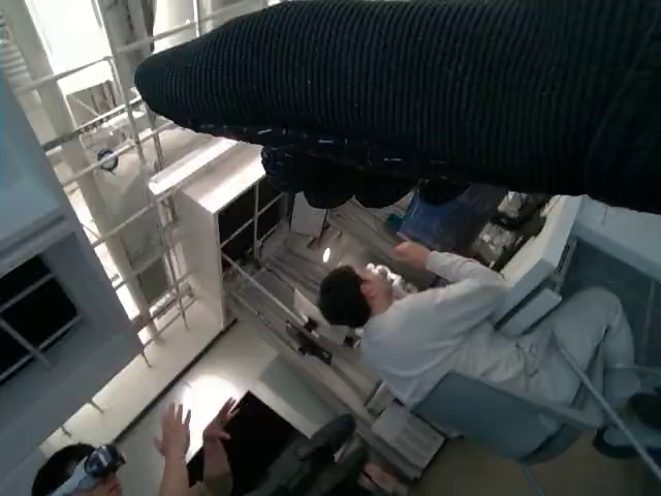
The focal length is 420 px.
More than 60 centimeters between the camera and the spot at pixel <394, 340>? Reply YES or NO.
YES

Distance of the spot at pixel <432, 320> from the lens?
104.5 centimeters

Quick one: depth of the person @ <434, 324>?
104.3 centimeters

depth from camera for the spot at pixel <447, 333>
104.3 centimeters

Along the viewing direction, how far away is the spot at pixel <384, 308>?
113.5 centimeters

Say the depth of the spot at pixel <437, 310>.
105.2 centimeters

Determine whether the spot at pixel <382, 348> is located at a distance greater than 40 centimeters from the camera. Reply YES or NO.
YES

Give the 3D distance separating the spot at pixel <384, 308> and the person @ <434, 324>.
14.8 centimeters

